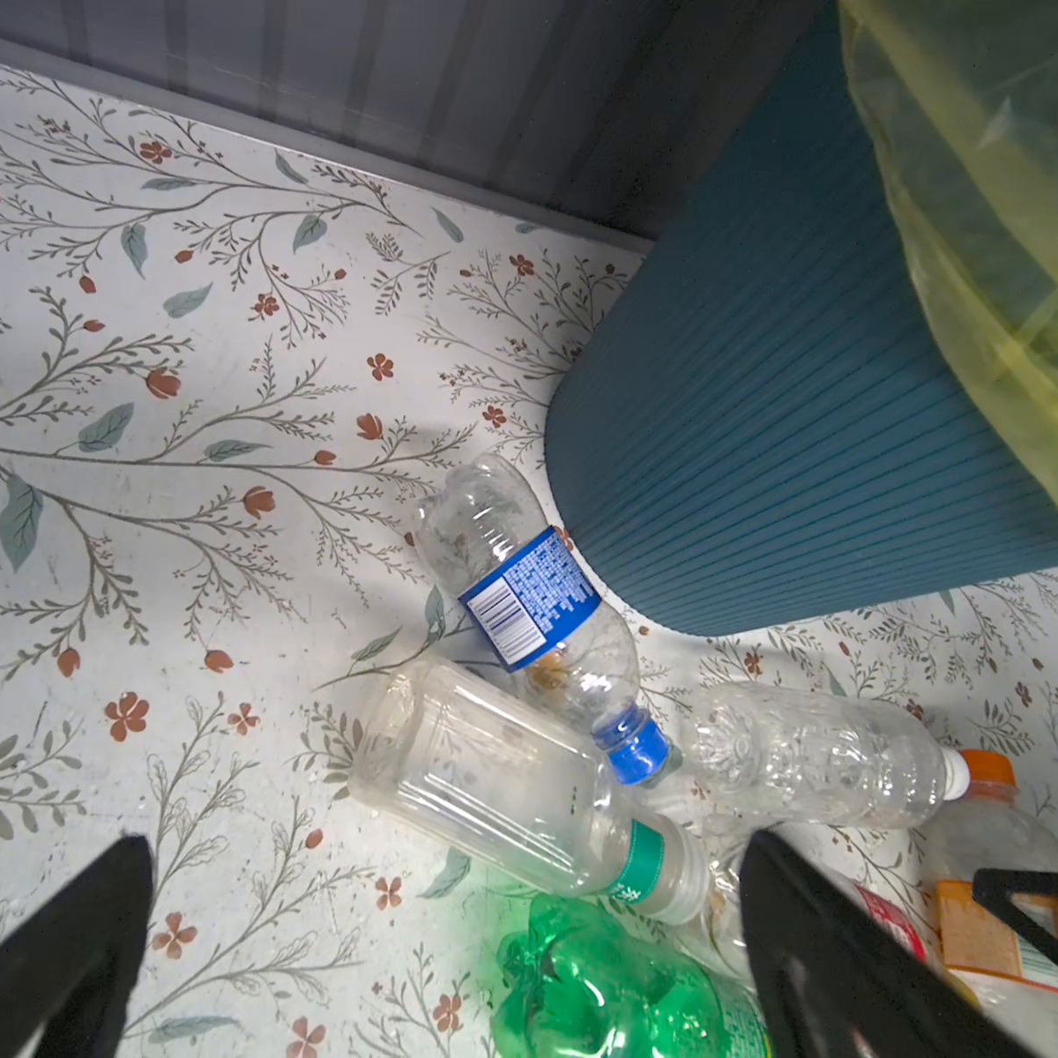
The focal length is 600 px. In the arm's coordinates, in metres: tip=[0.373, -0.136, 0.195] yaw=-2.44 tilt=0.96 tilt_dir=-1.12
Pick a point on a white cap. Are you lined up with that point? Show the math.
White cap: at (950, 755)
Going straight down, the gripper lands at: (293, 850)
Gap right in the picture ≈ 0.358 m
Gap up in the picture ≈ 0.041 m
Picture right, in the arm's axes = (cos(yaw), sin(yaw)) = (cos(-2.44), sin(-2.44)) = (-0.764, -0.645)
Picture up, in the arm's axes = (-sin(yaw), cos(yaw)) = (0.645, -0.764)
Move = gap right × picture right + gap up × picture up = 0.358 × (-0.764, -0.645) + 0.041 × (0.645, -0.764) = (-0.247, -0.262) m
Goal = tip + move = (0.373, -0.136) + (-0.247, -0.262) = (0.126, -0.398) m
Distance to move = √((-0.247)² + (-0.262)²) = 0.360 m
Lined up (within 0.02 m)? 0.360 ≥ 0.02, so no
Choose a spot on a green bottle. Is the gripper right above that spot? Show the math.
Green bottle: at (610, 997)
Going straight down, the gripper lands at: (293, 850)
Gap right in the picture ≈ 0.110 m
Gap up in the picture ≈ -0.045 m
Picture right, in the arm's axes = (cos(yaw), sin(yaw)) = (cos(-2.44), sin(-2.44)) = (-0.764, -0.645)
Picture up, in the arm's axes = (-sin(yaw), cos(yaw)) = (0.645, -0.764)
Move = gap right × picture right + gap up × picture up = 0.110 × (-0.764, -0.645) + (-0.045) × (0.645, -0.764) = (-0.113, -0.037) m
Goal = tip + move = (0.373, -0.136) + (-0.113, -0.037) = (0.260, -0.173) m
Distance to move = √((-0.113)² + (-0.037)²) = 0.119 m
Lined up (within 0.02 m)? 0.119 ≥ 0.02, so no
